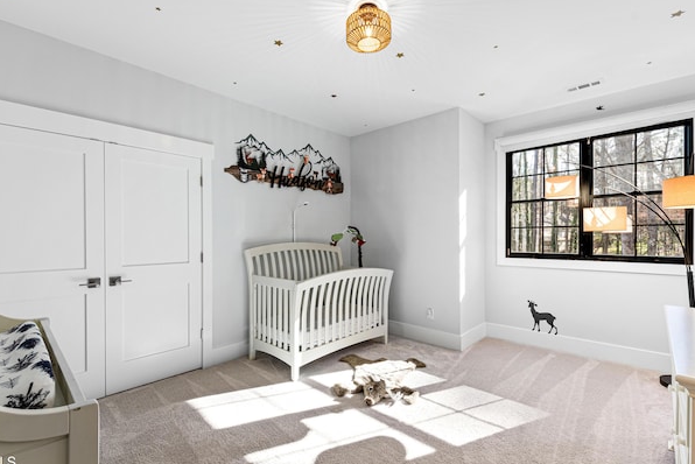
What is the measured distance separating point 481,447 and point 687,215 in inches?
100

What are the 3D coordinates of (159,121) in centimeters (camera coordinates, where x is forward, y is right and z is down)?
(266, -147, -86)

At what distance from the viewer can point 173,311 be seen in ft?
8.89

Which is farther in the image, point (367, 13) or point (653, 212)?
point (653, 212)

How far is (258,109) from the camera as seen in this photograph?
331cm

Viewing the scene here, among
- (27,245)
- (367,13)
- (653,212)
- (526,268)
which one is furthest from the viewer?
(526,268)

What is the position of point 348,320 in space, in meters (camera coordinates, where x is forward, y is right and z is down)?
(3.10, 0.01, 0.82)

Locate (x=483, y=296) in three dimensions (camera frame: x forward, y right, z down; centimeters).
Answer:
(371, 151, 72)

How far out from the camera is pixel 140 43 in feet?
7.38

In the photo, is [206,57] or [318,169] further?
[318,169]

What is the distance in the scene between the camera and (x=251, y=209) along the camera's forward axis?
3261 millimetres

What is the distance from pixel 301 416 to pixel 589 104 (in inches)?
141

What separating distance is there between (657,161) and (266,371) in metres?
3.76

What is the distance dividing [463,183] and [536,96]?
99 cm

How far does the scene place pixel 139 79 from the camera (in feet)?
8.36

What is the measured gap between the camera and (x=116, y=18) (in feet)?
6.54

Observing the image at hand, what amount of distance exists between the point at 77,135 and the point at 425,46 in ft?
7.81

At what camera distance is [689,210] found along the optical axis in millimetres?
2661

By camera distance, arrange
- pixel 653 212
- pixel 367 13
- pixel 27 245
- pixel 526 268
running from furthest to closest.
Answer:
pixel 526 268, pixel 653 212, pixel 27 245, pixel 367 13

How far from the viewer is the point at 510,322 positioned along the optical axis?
356 centimetres

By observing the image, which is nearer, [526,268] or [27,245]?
[27,245]

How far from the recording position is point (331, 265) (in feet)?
12.5

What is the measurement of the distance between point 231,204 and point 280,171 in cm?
64
